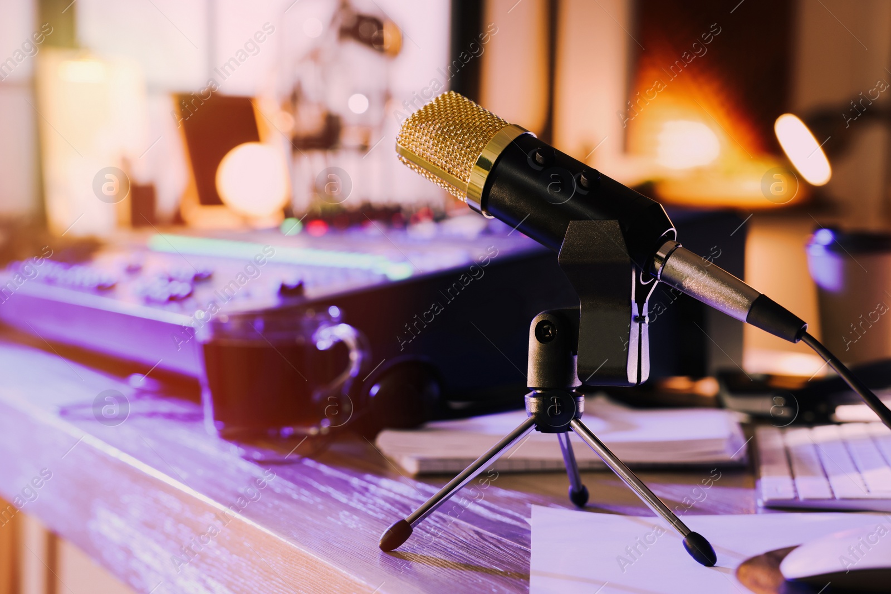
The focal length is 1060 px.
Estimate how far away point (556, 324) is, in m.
0.558
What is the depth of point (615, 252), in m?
0.535
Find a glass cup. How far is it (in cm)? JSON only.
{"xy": [278, 371], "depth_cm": 73.6}
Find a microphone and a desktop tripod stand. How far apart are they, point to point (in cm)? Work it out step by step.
Microphone: pixel (567, 197), depth ≈ 55.0 cm
Desktop tripod stand: pixel (567, 368), depth ≈ 56.1 cm
Difference in the image plane ≈ 8.9 cm
Depth difference = 56.1 - 55.0 = 1.1 cm
Total distance = √(difference in the image plane² + depth difference²) = √(8.9² + 1.1²) = 9.0 cm
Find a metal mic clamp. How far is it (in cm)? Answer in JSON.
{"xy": [608, 304], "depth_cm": 54.4}
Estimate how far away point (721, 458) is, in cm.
67.9
